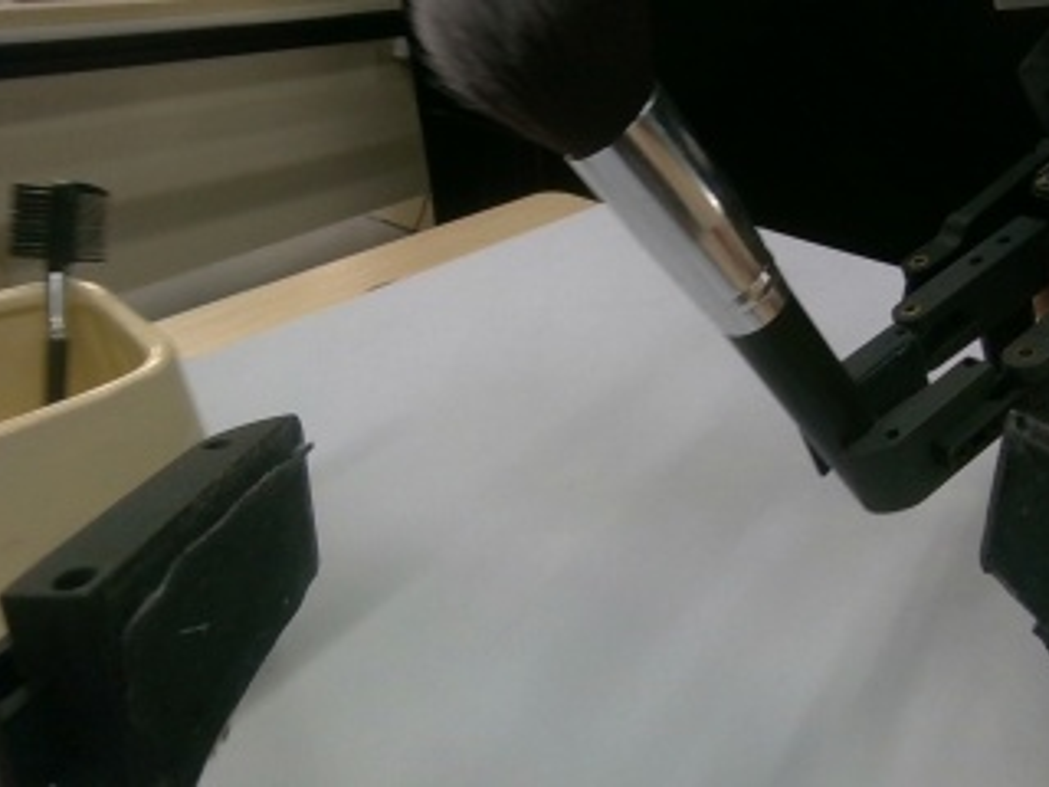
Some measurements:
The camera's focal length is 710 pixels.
(1) Checking: how far is the brush ferrule located at [650, 172] from my camera right now?
Solution: I'd estimate 12.3 centimeters.
(2) I'd like to know the width of the brush ferrule located at [650, 172].
Solution: roughly 1.8 centimeters
